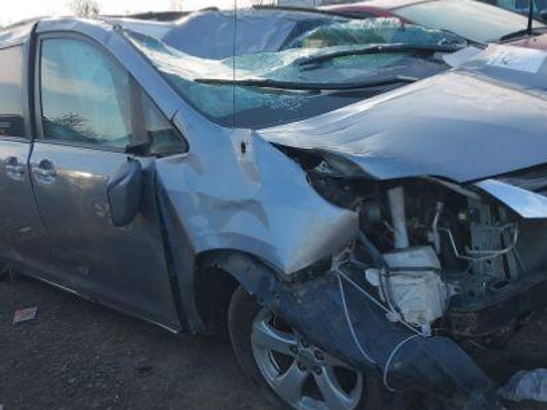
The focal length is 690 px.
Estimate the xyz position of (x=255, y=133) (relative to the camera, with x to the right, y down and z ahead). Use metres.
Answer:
(-0.07, -0.29, 2.80)

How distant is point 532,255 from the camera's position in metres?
2.73

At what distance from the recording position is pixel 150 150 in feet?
10.6

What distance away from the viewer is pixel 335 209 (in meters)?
2.53

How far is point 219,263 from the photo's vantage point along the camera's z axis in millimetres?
2940

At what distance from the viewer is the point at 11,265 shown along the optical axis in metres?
5.01

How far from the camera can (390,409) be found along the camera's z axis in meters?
2.75

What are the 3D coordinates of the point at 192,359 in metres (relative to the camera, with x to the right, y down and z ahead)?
(-0.45, 0.85, 3.80)

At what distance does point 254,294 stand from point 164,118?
37.4 inches

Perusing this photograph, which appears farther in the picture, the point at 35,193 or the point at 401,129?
the point at 35,193

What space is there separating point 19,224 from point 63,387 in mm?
1197

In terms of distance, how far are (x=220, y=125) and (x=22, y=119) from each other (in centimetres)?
167

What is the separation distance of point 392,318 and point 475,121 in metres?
0.87

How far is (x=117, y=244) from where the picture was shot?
11.5 feet

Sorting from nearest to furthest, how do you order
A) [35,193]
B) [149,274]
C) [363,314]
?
[363,314] < [149,274] < [35,193]

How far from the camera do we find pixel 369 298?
258cm

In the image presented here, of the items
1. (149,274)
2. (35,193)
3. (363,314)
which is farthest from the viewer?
(35,193)

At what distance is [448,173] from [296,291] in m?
0.71

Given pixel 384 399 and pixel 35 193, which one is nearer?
pixel 384 399

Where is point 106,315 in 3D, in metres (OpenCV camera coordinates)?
(-1.10, 0.73, 4.58)

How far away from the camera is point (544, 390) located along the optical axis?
2943mm

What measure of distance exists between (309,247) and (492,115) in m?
0.96
